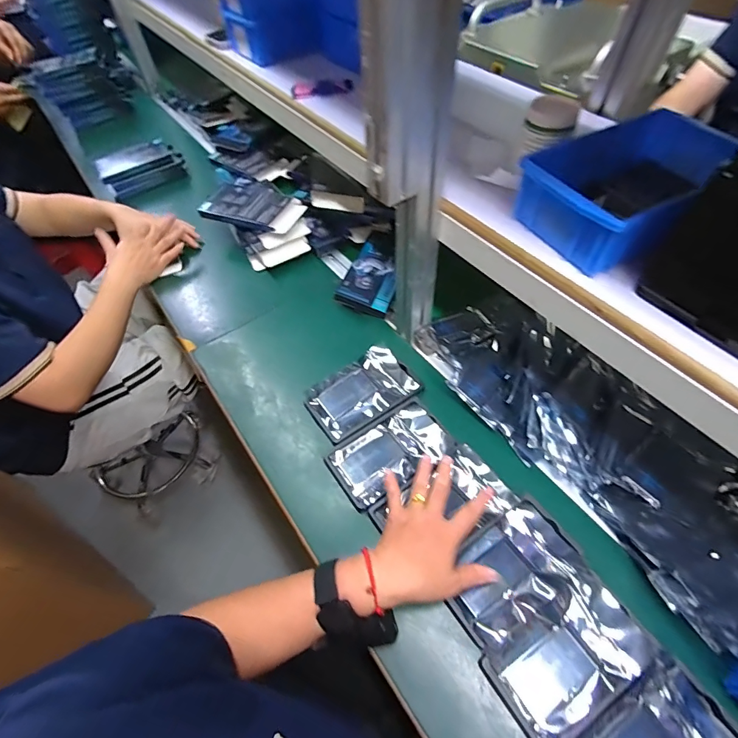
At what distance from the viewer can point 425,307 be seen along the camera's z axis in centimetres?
61.3

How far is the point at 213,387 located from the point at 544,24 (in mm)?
2417

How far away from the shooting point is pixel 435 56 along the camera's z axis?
370 mm

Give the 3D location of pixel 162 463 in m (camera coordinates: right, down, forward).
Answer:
(-0.673, 0.314, 1.281)

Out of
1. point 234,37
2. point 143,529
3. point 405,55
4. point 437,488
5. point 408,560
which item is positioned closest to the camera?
point 405,55

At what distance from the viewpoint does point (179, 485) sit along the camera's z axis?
4.040ft

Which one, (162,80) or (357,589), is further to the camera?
(162,80)

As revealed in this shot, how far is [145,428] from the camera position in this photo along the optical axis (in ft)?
2.994

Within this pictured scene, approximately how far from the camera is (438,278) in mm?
694

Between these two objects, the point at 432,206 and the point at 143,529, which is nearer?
the point at 432,206

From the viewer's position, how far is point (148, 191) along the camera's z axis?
3.173 feet

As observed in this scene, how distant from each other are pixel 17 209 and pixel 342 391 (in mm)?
778

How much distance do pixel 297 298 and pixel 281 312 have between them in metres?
0.046

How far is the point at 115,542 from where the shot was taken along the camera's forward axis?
1.125 m

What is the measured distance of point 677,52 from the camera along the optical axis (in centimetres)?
110.9

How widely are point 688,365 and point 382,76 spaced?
1.165 feet

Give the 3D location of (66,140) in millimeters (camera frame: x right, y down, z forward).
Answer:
(-846, -633, 1155)

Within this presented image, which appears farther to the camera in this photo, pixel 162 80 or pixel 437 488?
pixel 162 80

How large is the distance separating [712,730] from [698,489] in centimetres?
23.3

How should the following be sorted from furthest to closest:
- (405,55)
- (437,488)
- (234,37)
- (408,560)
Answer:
(234,37)
(437,488)
(408,560)
(405,55)

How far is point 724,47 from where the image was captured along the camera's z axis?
948 mm

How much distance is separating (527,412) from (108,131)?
137.1cm

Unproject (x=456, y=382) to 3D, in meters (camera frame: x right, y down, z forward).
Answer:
(0.123, 0.022, 0.571)
